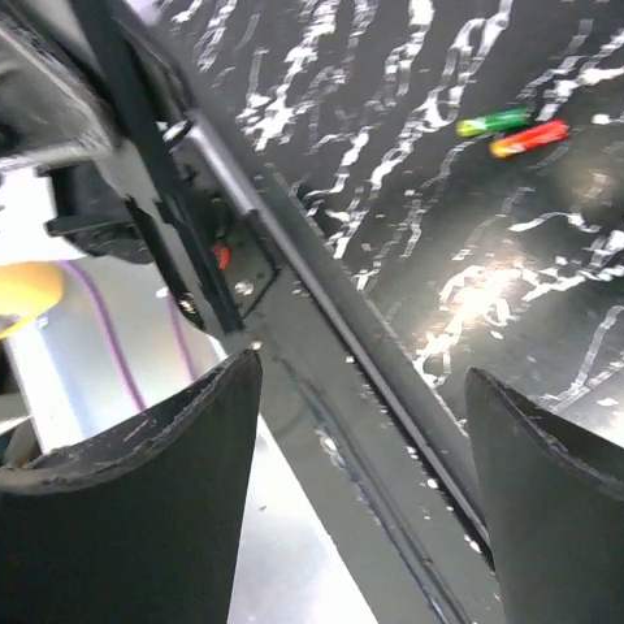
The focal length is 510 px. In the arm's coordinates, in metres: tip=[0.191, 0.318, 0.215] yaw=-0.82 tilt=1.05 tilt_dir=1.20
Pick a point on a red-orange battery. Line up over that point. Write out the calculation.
Red-orange battery: at (555, 130)
Spot straight below the gripper: (566, 353)
Error right in the image ≈ 0.000 m
Error up in the image ≈ 0.132 m
Image right, in the arm's axes = (cos(yaw), sin(yaw)) = (cos(-0.82), sin(-0.82)) = (0.682, -0.731)
Image up, in the arm's axes = (-sin(yaw), cos(yaw)) = (0.731, 0.682)
Move = error right · image right + error up · image up = 0.000 · (0.682, -0.731) + 0.132 · (0.731, 0.682) = (0.096, 0.090) m
Goal = tip + move = (0.191, 0.318) + (0.096, 0.090) = (0.287, 0.408) m
Distance to move = √(0.096² + 0.090²) = 0.132 m
Lined up before the move (within 0.02 m)? 0.132 ≥ 0.02, so no
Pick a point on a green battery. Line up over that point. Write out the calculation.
Green battery: at (514, 117)
Spot straight below the gripper: (566, 353)
Error right in the image ≈ -0.023 m
Error up in the image ≈ 0.146 m
Image right, in the arm's axes = (cos(yaw), sin(yaw)) = (cos(-0.82), sin(-0.82)) = (0.682, -0.731)
Image up, in the arm's axes = (-sin(yaw), cos(yaw)) = (0.731, 0.682)
Move = error right · image right + error up · image up = -0.023 · (0.682, -0.731) + 0.146 · (0.731, 0.682) = (0.091, 0.116) m
Goal = tip + move = (0.191, 0.318) + (0.091, 0.116) = (0.282, 0.434) m
Distance to move = √(0.091² + 0.116²) = 0.147 m
Lined up before the move (within 0.02 m)? 0.147 ≥ 0.02, so no
